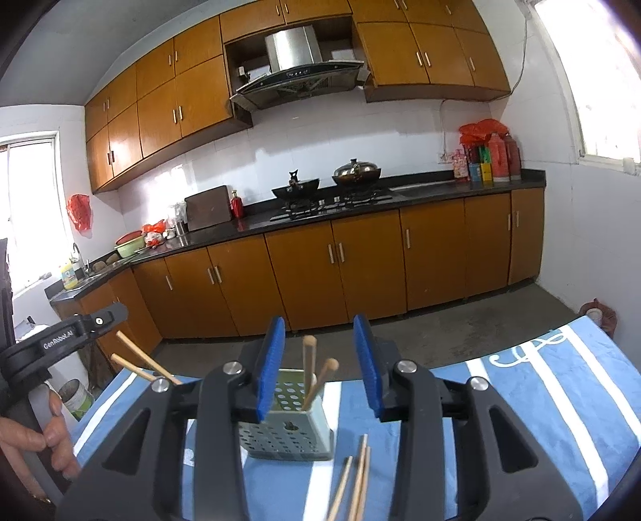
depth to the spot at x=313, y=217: 1.29 meters
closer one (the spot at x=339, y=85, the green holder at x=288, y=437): The green holder at x=288, y=437
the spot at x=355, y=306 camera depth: 1.47 meters
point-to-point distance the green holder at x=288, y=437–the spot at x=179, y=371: 1.58 meters
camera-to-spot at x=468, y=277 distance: 1.37 meters
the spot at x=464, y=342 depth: 1.16 meters
